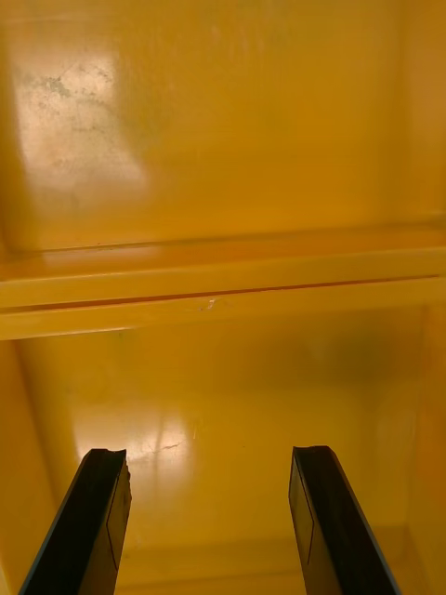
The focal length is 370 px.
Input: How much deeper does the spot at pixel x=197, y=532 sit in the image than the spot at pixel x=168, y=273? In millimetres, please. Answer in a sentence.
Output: The spot at pixel x=197, y=532 sits 123 mm further back.
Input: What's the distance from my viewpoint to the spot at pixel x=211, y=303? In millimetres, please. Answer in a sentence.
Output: The spot at pixel x=211, y=303 sits about 194 mm away.
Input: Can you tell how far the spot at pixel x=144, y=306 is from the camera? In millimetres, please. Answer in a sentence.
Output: It's roughly 193 mm from the lens.
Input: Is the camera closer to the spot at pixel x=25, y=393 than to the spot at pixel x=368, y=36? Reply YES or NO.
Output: NO
